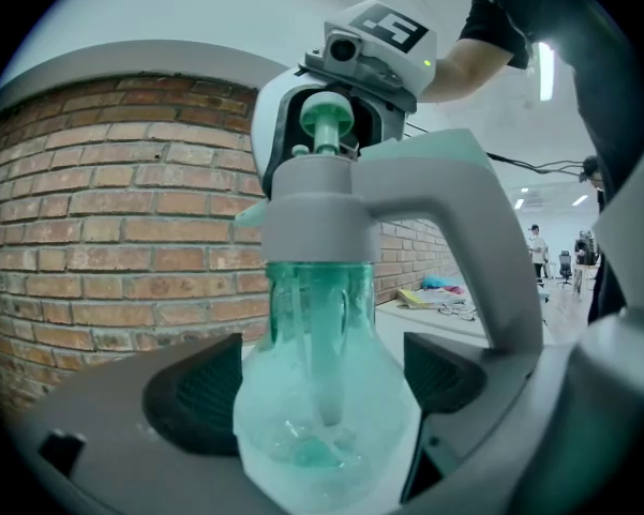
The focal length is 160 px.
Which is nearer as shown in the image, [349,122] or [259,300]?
[349,122]

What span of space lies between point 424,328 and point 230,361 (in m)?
0.52

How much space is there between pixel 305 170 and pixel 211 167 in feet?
1.24

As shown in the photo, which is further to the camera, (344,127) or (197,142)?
(197,142)

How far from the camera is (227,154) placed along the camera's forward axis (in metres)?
0.32

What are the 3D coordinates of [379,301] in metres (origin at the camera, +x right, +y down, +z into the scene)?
(0.242, 0.186, 0.646)

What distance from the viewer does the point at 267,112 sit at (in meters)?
0.10

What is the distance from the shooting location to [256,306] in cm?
36.7

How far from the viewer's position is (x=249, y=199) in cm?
35.9

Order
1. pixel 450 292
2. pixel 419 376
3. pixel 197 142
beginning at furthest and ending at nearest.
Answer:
pixel 450 292 > pixel 197 142 > pixel 419 376

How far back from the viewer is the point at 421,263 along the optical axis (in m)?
0.90

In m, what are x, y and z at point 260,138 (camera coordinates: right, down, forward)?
(-0.047, -0.091, 0.104)

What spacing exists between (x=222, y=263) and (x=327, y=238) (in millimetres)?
341

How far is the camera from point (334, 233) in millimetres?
67

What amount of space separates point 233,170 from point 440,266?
1.49 meters

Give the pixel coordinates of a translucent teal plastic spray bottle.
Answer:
(320, 433)

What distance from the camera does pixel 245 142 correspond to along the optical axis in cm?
34.4

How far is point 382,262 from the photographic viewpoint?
0.65 metres
